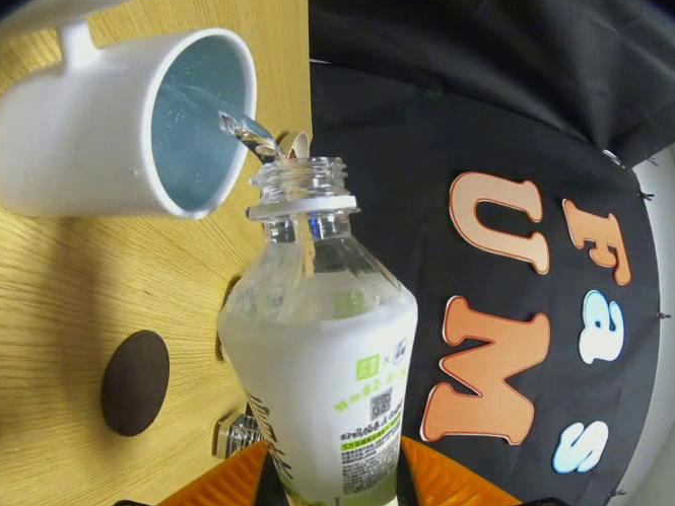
Q1. Is the dark round coaster near column 135, row 382 more than 0.08m from where the picture was taken? True or false?
A1. True

Q2. i need the depth for the point at column 515, row 402
I need it in meters. No need to be exact. Leave out the unit.
A2. 0.56

Q3. farther from camera: the black booth cloth near column 494, row 126 than the point at column 293, row 419? True or false?
A3. True

